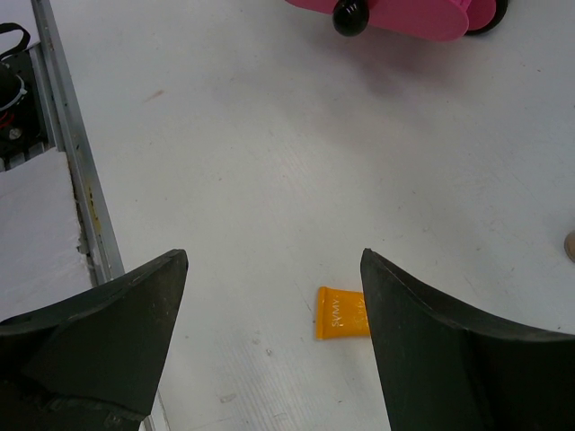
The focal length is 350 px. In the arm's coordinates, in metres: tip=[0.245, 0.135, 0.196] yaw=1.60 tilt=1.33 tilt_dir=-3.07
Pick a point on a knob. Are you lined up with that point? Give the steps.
Knob: at (349, 15)
Going straight down, the gripper lands at: (314, 324)
Gap right in the image ≈ 0.047 m
Gap up in the image ≈ 0.221 m
Image right, in the arm's axes = (cos(yaw), sin(yaw)) = (cos(1.60), sin(1.60)) = (-0.029, 1.000)
Image up, in the arm's axes = (-sin(yaw), cos(yaw)) = (-1.000, -0.029)
Move = gap right × image right + gap up × image up = 0.047 × (-0.029, 1.000) + 0.221 × (-1.000, -0.029) = (-0.222, 0.041) m
New position = tip + move = (0.245, 0.135) + (-0.222, 0.041) = (0.023, 0.176) m
Distance to move = √((-0.222)² + 0.041²) = 0.226 m
Lined up (within 0.02 m)? 0.226 ≥ 0.02, so no
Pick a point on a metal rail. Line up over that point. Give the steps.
Metal rail: at (72, 162)
Going straight down, the gripper lands at: (314, 324)
Gap right in the image ≈ -0.311 m
Gap up in the image ≈ 0.213 m
Image right, in the arm's axes = (cos(yaw), sin(yaw)) = (cos(1.60), sin(1.60)) = (-0.029, 1.000)
Image up, in the arm's axes = (-sin(yaw), cos(yaw)) = (-1.000, -0.029)
Move = gap right × image right + gap up × image up = -0.311 × (-0.029, 1.000) + 0.213 × (-1.000, -0.029) = (-0.204, -0.317) m
New position = tip + move = (0.245, 0.135) + (-0.204, -0.317) = (0.041, -0.182) m
Distance to move = √((-0.204)² + (-0.317)²) = 0.377 m
Lined up to begin with (within 0.02 m)? 0.377 ≥ 0.02, so no
